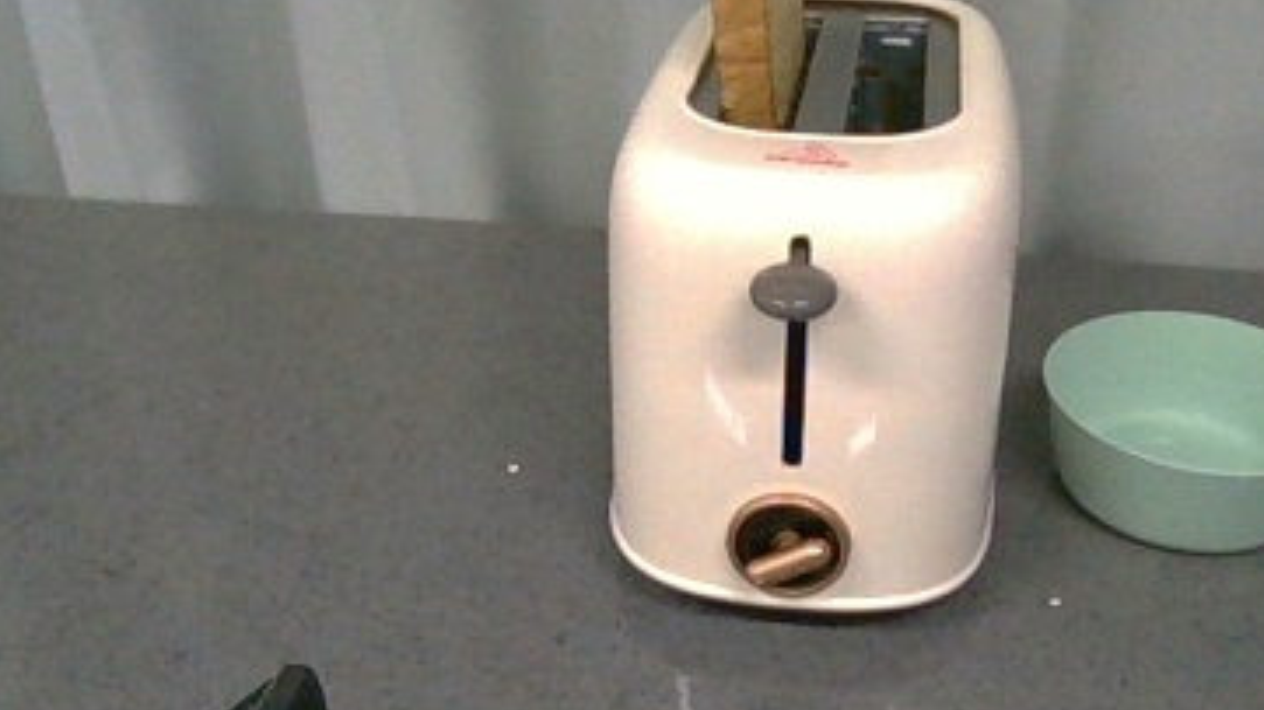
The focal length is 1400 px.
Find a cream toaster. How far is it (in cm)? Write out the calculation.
Position in the image: (817, 271)
Edge pixels: (610, 300), (1010, 300)
Size in the image = 1010 − 610 = 400 px
Physical size ≈ 12.1 cm
Distance = focal length × physical size / size in the image = 1400 × 12.1 / 400 = 42.4 cm
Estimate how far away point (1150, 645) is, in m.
0.473
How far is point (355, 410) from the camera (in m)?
0.598
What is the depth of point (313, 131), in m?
0.752
